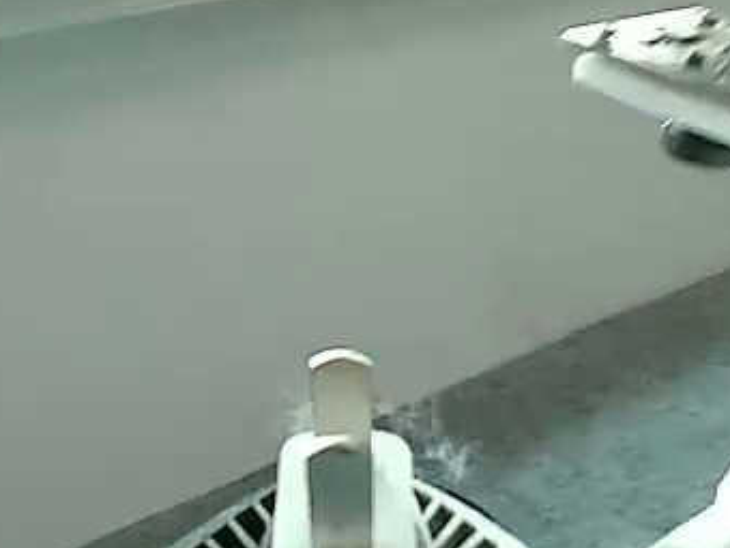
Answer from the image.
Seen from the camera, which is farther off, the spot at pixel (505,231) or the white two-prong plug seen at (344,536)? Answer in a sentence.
Of the spot at pixel (505,231) and the white two-prong plug seen at (344,536), the camera is farther from the spot at pixel (505,231).
